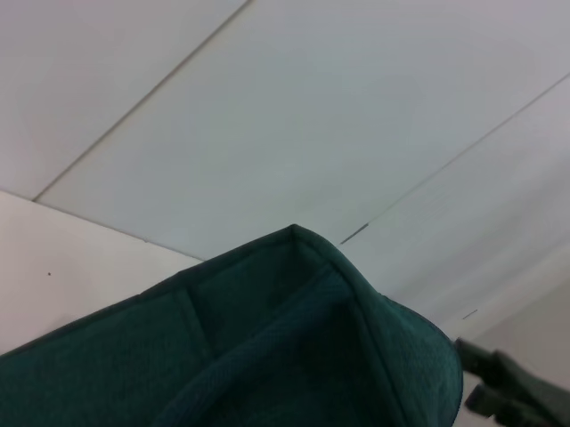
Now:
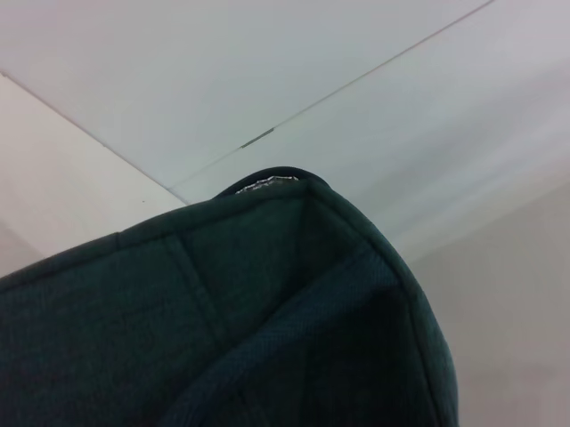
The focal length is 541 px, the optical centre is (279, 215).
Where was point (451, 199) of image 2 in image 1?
[568, 239]
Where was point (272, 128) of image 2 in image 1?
[367, 223]
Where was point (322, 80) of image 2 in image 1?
[406, 180]
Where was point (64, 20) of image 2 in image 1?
[186, 196]
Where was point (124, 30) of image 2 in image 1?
[231, 191]
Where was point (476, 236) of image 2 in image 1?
out of view
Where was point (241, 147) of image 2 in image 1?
[341, 244]
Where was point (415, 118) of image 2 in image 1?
[507, 185]
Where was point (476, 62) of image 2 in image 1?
[559, 129]
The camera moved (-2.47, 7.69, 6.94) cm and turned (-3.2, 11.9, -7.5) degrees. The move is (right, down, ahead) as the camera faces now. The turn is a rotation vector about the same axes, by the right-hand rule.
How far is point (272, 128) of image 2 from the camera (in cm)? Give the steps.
Same point in image 1: (367, 223)
Lens distortion: small
With the camera's turn undone = (367, 223) rotated by (3.2, -11.9, 7.5) degrees = (254, 197)
Parallax in y = 197 − 128 = 69 px
Pixels from centre = 197 − 215 = -18 px
Depth = (focal length × move down − pixels from centre × move ahead) / parallax = (541 × 7.69 − (-18) × 6.94) / 69 = (4160.29 − (-124.92)) / 69 = 4285.21 / 69 = 62.1 cm
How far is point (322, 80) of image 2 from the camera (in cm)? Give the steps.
Same point in image 1: (406, 180)
Lens distortion: small
With the camera's turn undone = (406, 180) rotated by (3.2, -11.9, 7.5) degrees = (297, 160)
Parallax in y = 160 − 80 = 80 px
Pixels from centre = 160 − 215 = -55 px
Depth = (focal length × move down − pixels from centre × move ahead) / parallax = (541 × 7.69 − (-55) × 6.94) / 80 = (4160.29 − (-381.7)) / 80 = 4541.99 / 80 = 56.8 cm
